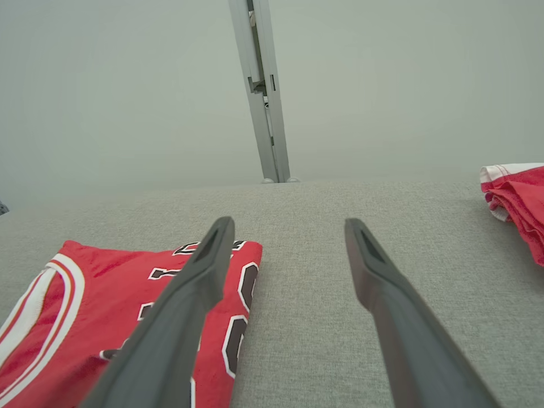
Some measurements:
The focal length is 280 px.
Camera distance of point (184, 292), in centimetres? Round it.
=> 8 centimetres
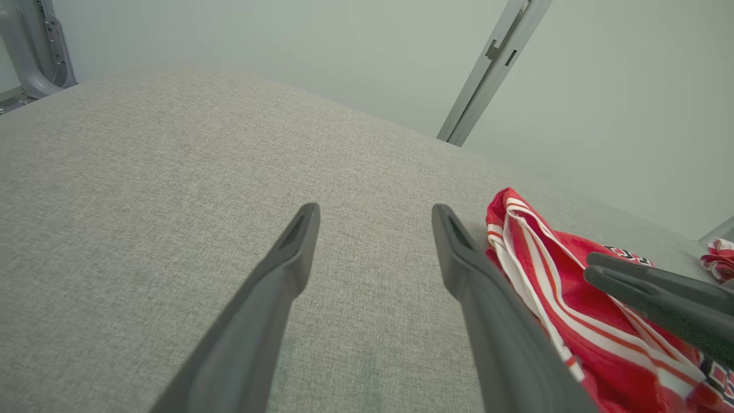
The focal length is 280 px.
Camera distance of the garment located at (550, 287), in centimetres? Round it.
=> 21 centimetres
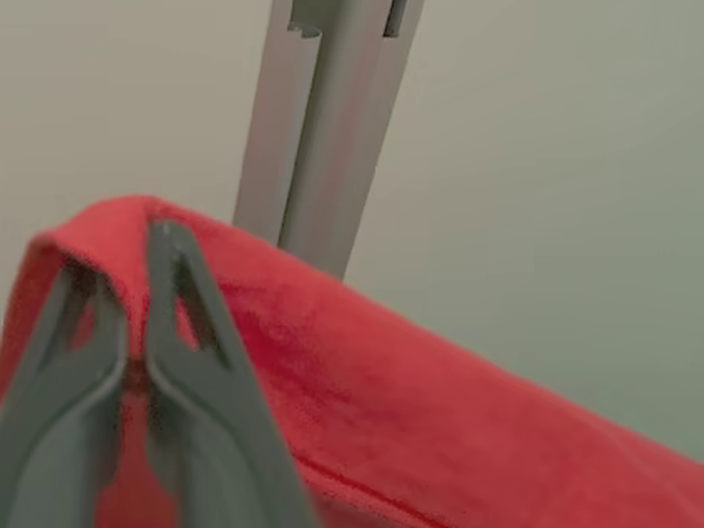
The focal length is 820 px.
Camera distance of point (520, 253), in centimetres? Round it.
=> 52 centimetres
